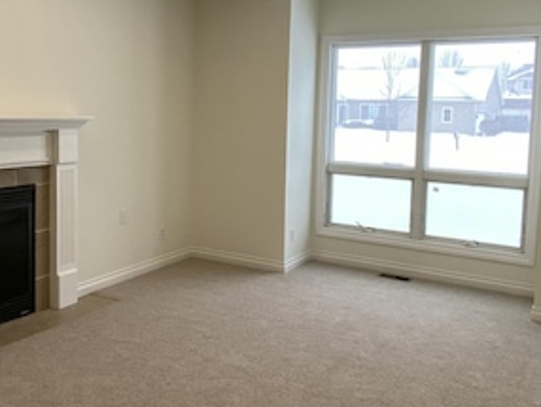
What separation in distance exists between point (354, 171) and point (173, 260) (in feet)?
6.27

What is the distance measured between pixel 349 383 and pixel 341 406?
254 mm

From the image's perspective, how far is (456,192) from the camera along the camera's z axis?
16.6ft

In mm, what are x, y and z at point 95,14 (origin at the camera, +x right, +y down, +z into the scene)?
(-1343, -1454, 4246)

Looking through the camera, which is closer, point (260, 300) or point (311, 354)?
point (311, 354)

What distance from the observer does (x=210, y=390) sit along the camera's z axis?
3025 millimetres

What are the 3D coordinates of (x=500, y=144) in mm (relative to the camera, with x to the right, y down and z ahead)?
(1927, -505, 4831)

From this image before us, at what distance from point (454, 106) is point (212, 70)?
2.21m

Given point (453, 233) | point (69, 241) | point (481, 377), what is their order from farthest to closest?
1. point (453, 233)
2. point (69, 241)
3. point (481, 377)

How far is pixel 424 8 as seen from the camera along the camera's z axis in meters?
4.87

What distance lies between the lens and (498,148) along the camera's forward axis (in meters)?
4.85

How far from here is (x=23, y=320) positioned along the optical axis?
12.8ft

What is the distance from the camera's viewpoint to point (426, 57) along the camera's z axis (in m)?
4.97

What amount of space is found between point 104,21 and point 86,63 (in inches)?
15.2

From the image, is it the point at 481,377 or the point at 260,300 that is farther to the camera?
the point at 260,300

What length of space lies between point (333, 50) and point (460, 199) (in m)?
1.80

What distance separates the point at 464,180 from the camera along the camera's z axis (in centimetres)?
500

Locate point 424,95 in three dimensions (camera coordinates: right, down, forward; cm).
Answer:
(137, -97, 505)

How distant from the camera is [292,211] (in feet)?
17.3

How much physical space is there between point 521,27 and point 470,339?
250 centimetres

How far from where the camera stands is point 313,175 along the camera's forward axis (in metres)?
5.58

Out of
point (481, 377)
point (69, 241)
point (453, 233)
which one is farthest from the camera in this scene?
point (453, 233)
